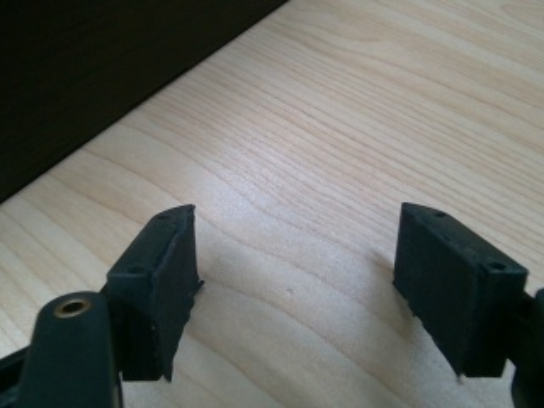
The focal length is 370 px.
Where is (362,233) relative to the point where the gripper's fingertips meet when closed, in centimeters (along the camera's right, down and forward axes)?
(2.1, 0.3, 0.2)

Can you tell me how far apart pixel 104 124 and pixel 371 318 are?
0.11 metres

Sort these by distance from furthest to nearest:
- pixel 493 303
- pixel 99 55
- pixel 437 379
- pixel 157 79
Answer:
1. pixel 157 79
2. pixel 99 55
3. pixel 437 379
4. pixel 493 303

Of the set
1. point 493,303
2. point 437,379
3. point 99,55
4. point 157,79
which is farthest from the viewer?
point 157,79

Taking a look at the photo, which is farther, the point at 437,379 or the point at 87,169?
the point at 87,169

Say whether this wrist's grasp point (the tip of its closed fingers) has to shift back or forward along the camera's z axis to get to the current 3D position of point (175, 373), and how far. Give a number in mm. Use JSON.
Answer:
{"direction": "back", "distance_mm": 19}

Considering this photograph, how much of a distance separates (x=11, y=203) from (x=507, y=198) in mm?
163

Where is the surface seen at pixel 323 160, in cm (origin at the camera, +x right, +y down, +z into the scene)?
(1.8, -1.5, 12.9)

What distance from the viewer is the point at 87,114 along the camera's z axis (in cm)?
12.4

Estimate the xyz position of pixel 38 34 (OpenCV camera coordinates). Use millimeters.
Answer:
(-63, -45, 97)

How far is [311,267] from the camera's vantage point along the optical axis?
0.11m

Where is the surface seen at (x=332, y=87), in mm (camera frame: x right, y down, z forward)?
(24, -46, 148)

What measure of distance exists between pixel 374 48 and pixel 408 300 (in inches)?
4.43

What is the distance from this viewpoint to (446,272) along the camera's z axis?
2.88 inches

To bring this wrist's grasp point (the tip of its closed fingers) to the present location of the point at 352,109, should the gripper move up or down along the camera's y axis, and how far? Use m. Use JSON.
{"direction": "up", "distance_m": 0.042}

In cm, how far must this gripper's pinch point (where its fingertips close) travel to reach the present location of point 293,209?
0.8

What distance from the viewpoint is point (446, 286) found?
0.07 m

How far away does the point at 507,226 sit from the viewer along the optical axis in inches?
4.58

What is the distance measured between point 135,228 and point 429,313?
86mm

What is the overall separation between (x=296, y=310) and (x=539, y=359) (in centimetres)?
5.6

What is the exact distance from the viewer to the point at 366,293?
10.5 cm

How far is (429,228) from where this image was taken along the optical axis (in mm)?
78

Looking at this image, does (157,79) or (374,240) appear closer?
(374,240)

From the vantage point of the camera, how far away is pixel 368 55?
0.520 feet

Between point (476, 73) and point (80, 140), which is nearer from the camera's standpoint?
point (80, 140)

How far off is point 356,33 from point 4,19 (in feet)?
0.44

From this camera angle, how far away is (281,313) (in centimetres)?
10.2
